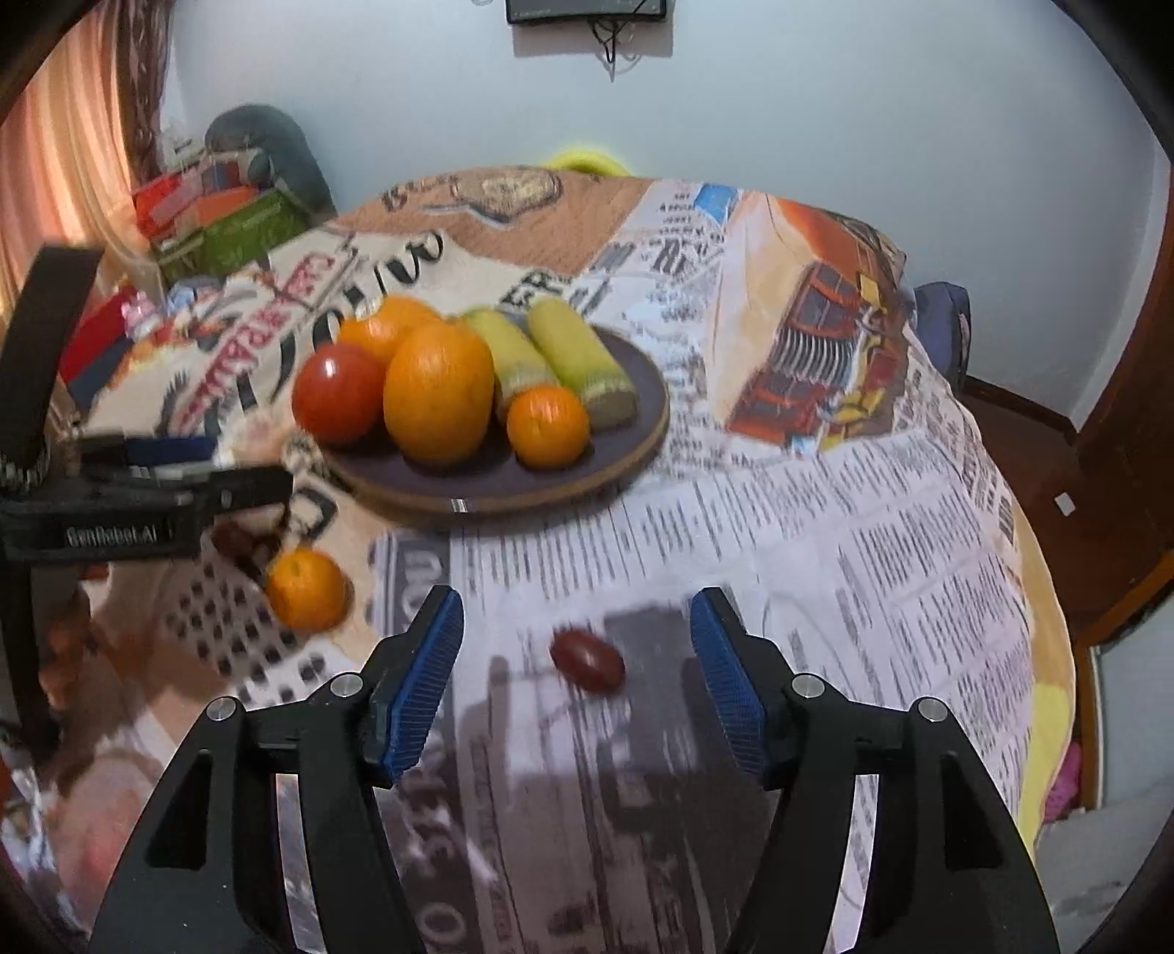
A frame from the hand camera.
Which side of the frame, right or left, would you cut away to lose the tomato @ (336, 398) while keeping the small orange @ (548, 425)?
left

From the camera's view, would pushing the small orange @ (548, 425) on its left side make it slide toward the tomato @ (336, 398)?
no

